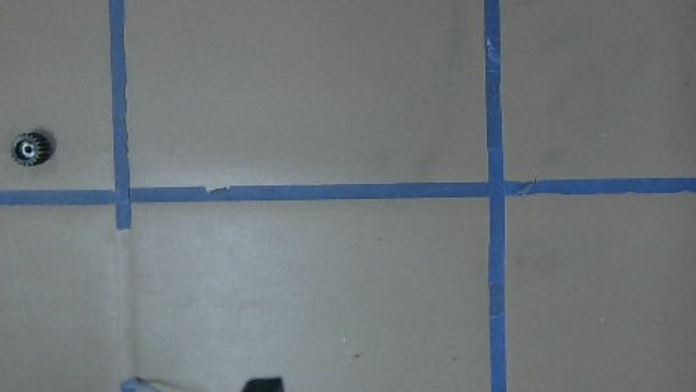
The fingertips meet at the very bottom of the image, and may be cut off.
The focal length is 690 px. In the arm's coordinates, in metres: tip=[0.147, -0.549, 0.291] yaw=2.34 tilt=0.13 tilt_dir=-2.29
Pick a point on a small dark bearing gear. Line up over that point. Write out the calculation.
Small dark bearing gear: at (35, 150)
Going straight down, the gripper lands at: (466, 236)
Error right in the picture ≈ -0.278 m
Error up in the picture ≈ 0.061 m
Picture right, in the arm's axes = (cos(yaw), sin(yaw)) = (cos(2.34), sin(2.34)) = (-0.696, 0.718)
Picture up, in the arm's axes = (-sin(yaw), cos(yaw)) = (-0.718, -0.696)
Move = error right × picture right + error up × picture up = -0.278 × (-0.696, 0.718) + 0.061 × (-0.718, -0.696) = (0.150, -0.242) m
New position = tip + move = (0.147, -0.549) + (0.150, -0.242) = (0.297, -0.791) m
Length of the move = √(0.150² + (-0.242)²) = 0.285 m
Lined up before the move (within 0.02 m)? 0.285 ≥ 0.02, so no
